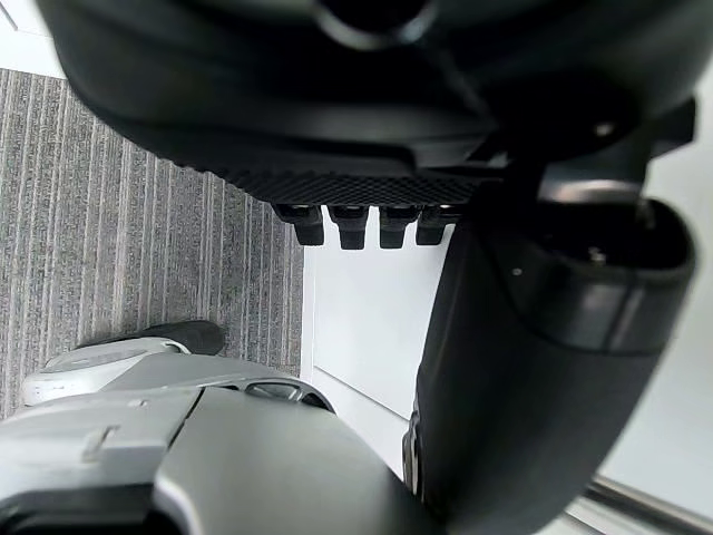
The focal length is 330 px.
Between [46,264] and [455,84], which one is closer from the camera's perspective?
[455,84]

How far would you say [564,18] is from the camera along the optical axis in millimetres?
38

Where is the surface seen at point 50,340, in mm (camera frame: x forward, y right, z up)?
(472, -457, -80)

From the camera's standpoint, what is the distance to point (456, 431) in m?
0.061

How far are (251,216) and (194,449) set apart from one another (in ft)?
1.857

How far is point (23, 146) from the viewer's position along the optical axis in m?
0.462

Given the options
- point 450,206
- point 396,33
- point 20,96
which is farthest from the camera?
point 20,96

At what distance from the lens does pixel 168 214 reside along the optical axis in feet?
1.744

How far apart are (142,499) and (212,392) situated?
0.106 feet

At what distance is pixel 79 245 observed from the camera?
0.486 meters

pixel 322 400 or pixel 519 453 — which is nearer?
pixel 519 453

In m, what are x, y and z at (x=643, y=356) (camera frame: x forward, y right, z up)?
(0.047, 0.038, -0.010)

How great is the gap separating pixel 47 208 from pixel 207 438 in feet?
1.990

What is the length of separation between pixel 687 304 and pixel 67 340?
658 millimetres

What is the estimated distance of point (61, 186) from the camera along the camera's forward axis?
0.479 meters

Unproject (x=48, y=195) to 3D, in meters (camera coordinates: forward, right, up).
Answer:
(0.473, -0.461, 0.126)

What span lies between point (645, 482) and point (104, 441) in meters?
0.149

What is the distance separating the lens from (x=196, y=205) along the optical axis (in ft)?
1.794

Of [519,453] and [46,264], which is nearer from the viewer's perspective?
[519,453]

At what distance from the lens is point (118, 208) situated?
50.6 centimetres

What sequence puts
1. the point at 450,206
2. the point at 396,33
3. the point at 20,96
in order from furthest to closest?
the point at 20,96 → the point at 450,206 → the point at 396,33

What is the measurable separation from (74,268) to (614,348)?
64.0 centimetres

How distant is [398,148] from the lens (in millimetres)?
52
